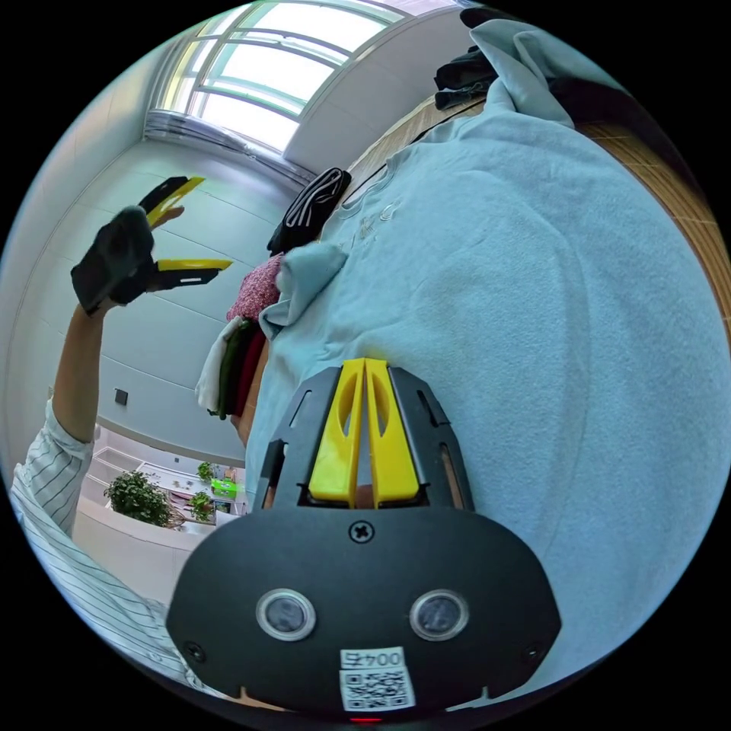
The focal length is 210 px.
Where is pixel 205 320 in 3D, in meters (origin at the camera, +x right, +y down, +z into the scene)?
(-1.405, -0.450, 1.523)

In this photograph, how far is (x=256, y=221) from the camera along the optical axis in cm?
174.1

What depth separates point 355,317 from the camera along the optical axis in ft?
0.861

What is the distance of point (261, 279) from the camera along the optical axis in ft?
2.911

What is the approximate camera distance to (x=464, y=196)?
0.174 m

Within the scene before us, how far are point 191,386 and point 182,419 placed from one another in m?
0.298

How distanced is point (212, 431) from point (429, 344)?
6.767 ft

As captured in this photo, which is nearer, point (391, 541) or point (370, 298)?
point (391, 541)

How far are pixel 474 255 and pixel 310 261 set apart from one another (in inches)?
12.10

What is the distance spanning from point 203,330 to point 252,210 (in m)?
1.393

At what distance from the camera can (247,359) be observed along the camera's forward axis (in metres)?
0.844

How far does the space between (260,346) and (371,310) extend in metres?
0.810

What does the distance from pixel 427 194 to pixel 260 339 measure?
87.1 cm

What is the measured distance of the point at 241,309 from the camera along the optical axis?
2.835 ft

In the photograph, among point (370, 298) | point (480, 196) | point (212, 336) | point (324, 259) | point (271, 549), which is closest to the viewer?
point (271, 549)

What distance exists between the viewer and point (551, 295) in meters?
0.092

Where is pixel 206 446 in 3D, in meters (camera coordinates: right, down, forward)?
(-1.421, 0.665, 1.509)

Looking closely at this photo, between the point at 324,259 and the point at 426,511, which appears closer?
the point at 426,511

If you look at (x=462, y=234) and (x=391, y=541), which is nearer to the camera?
(x=391, y=541)

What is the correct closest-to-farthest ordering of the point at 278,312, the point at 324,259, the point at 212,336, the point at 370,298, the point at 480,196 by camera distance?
the point at 480,196
the point at 370,298
the point at 324,259
the point at 278,312
the point at 212,336

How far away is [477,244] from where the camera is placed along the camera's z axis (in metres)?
0.147

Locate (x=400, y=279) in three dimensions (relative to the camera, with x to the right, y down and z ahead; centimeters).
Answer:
(3.7, -10.0, 21.7)

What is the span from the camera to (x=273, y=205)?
6.014 ft
